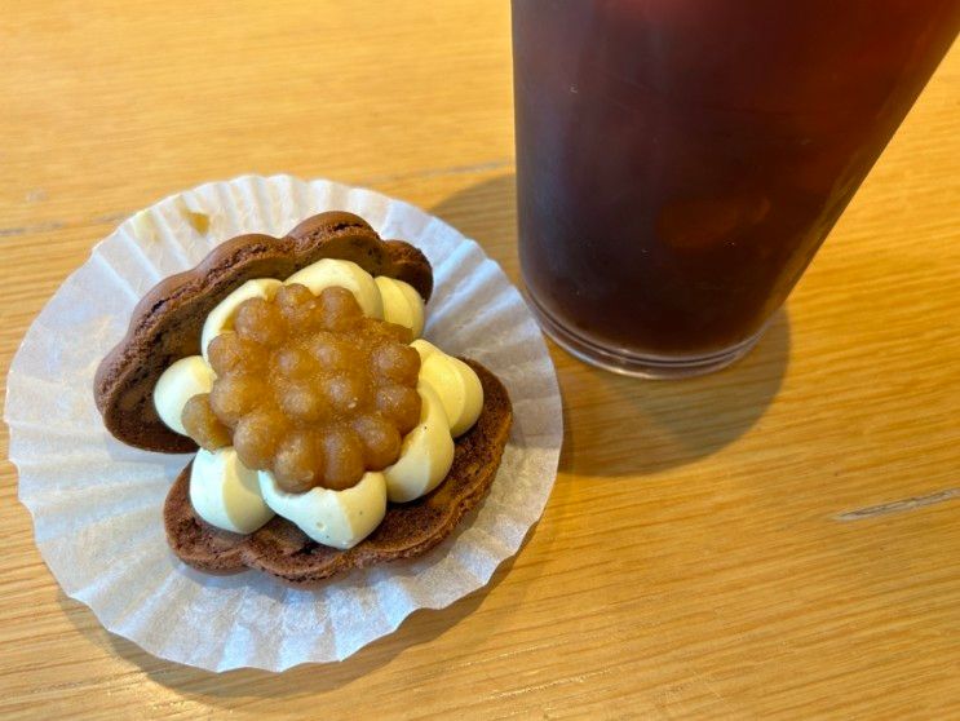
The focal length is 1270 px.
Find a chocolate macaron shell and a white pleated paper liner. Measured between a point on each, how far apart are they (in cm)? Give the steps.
Chocolate macaron shell: at (374, 548), depth ≈ 26.5 cm
White pleated paper liner: at (133, 482), depth ≈ 28.4 cm
Gap in the image plane ≈ 5.7 cm
Depth gap = 28.4 − 26.5 = 1.9 cm
Distance = √(gap in the image plane² + depth gap²) = √(5.7² + 1.9²) = 6.0 cm
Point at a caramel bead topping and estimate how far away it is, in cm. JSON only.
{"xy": [309, 389], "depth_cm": 25.8}
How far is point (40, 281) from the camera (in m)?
0.321
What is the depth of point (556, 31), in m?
0.249
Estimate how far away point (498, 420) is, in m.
0.285
